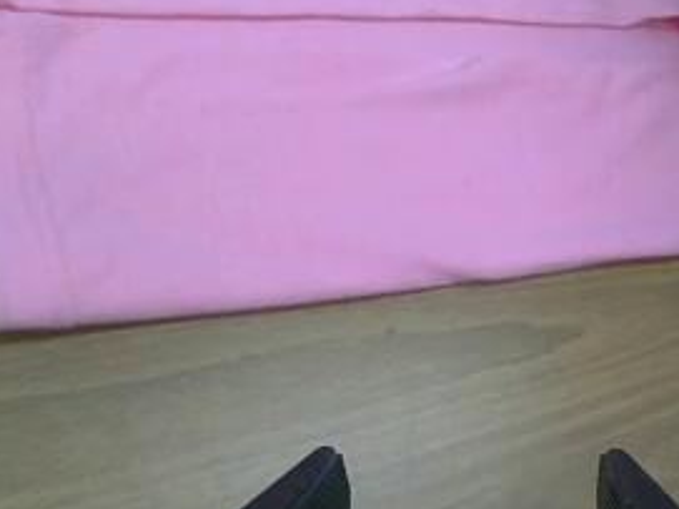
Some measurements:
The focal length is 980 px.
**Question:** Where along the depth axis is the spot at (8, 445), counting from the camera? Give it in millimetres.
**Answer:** The depth is 302 mm.

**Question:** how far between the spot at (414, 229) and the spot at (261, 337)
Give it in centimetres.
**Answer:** The distance is about 8 cm.

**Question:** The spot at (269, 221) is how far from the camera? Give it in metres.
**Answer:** The spot at (269, 221) sits about 0.36 m away.

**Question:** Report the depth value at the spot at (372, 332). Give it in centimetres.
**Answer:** It's 37 cm away.

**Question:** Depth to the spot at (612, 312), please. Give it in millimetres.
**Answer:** Estimated at 421 mm.

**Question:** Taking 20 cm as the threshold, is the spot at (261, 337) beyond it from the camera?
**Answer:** Yes.

